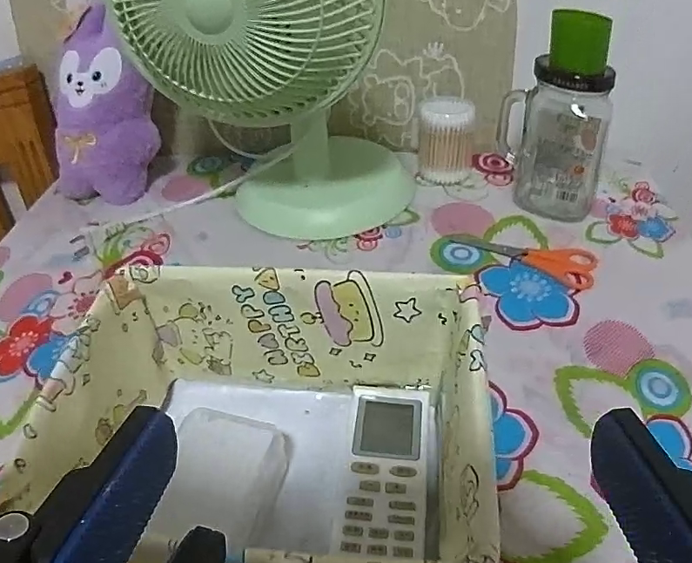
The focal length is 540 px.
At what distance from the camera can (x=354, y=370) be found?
298 mm

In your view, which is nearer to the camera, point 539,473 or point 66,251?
point 539,473

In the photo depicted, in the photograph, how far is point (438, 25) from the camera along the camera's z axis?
19.72 inches

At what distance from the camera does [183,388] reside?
32.5cm

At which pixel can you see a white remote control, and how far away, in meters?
(387, 474), 0.253 meters

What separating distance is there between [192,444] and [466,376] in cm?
14.1

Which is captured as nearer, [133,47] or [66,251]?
[133,47]

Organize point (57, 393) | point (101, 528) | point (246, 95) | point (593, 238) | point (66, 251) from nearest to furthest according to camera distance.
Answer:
1. point (101, 528)
2. point (57, 393)
3. point (246, 95)
4. point (593, 238)
5. point (66, 251)

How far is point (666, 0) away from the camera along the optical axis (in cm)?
44.2

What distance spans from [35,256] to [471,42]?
1.621 ft

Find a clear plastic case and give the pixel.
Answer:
(235,474)

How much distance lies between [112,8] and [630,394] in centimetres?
46.3

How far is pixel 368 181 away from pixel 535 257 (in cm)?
16.7

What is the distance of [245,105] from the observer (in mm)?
368

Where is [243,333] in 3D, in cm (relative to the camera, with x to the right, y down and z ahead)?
(-5.7, 2.9, 29.2)

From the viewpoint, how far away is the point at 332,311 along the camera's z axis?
0.276 metres

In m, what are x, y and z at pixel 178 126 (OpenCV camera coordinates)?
(-0.201, -0.181, 0.595)

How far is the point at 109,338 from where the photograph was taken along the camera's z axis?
26.3 centimetres

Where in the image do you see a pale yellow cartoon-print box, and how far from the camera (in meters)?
(466, 409), 0.208 meters

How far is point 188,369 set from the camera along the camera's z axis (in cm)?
32.0
